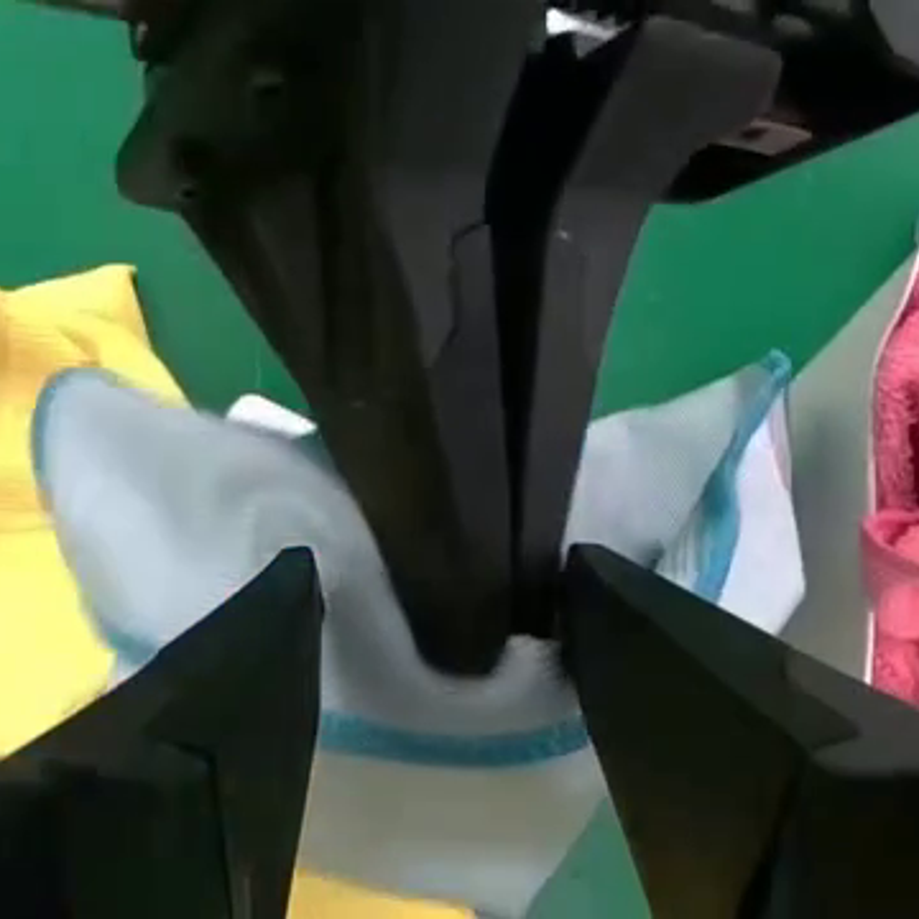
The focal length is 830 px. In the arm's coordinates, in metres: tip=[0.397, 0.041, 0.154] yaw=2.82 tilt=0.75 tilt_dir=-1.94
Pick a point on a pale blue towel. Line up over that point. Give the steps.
Pale blue towel: at (402, 703)
Going straight down, the gripper lands at: (439, 598)
Gap right in the picture ≈ -0.004 m
Gap up in the picture ≈ -0.012 m
Picture right, in the arm's axes = (cos(yaw), sin(yaw)) = (cos(2.82), sin(2.82)) = (-0.949, 0.316)
Picture up, in the arm's axes = (-sin(yaw), cos(yaw)) = (-0.316, -0.949)
Move = gap right × picture right + gap up × picture up = -0.004 × (-0.949, 0.316) + (-0.012) × (-0.316, -0.949) = (0.008, 0.010) m
New position = tip + move = (0.397, 0.041) + (0.008, 0.010) = (0.405, 0.051) m
Length of the move = √(0.008² + 0.010²) = 0.013 m
Lined up to begin with (within 0.02 m)? 0.013 < 0.02, so yes
